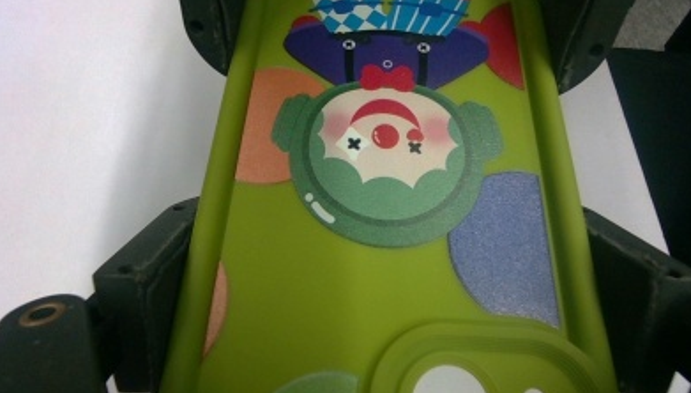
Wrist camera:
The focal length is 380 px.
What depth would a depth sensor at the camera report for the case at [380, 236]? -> 65 mm
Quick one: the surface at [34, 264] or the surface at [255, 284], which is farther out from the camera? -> the surface at [34, 264]
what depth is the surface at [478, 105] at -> 75 mm
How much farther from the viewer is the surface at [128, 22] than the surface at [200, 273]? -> 171 mm
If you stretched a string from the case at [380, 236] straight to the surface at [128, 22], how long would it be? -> 249 mm
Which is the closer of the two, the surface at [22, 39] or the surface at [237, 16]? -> the surface at [237, 16]
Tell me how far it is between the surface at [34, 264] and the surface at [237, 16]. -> 180 mm
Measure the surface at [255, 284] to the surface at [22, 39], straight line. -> 273 mm
